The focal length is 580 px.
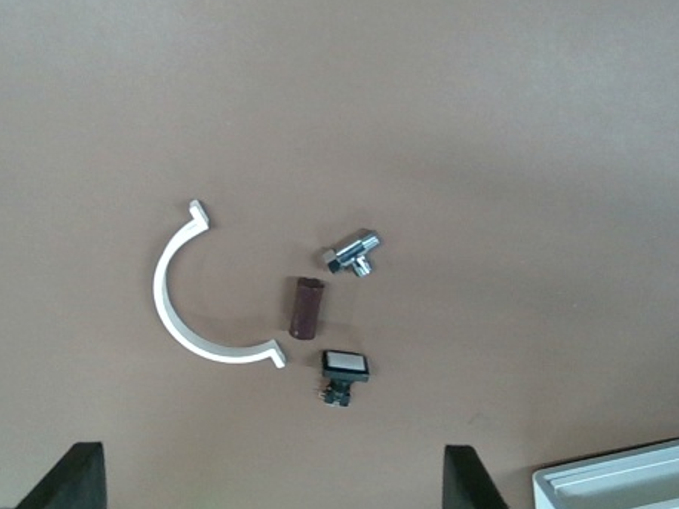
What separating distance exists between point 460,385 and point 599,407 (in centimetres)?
17.8

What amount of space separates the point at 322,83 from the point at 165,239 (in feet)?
0.730

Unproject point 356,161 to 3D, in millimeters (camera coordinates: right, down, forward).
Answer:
(16, -94, 579)

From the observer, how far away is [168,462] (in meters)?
0.667

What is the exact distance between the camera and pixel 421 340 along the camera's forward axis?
650 millimetres

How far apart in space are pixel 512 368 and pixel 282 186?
0.340 meters

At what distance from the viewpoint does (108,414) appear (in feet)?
2.100

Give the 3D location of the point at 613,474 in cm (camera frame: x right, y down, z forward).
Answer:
(33.0, 26.6, 70.6)

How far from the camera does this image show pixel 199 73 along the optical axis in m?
0.537

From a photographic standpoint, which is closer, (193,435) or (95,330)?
(95,330)

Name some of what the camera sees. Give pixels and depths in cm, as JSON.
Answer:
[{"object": "cabinet", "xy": [660, 484], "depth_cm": 71.6}]

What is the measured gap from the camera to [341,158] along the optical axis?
576 mm

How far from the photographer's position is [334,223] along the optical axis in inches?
23.50

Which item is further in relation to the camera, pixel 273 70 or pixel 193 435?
pixel 193 435

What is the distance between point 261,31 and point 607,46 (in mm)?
334

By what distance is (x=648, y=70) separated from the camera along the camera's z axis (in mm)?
582

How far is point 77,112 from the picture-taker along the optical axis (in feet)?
1.758

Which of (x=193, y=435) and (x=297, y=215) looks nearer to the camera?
(x=297, y=215)
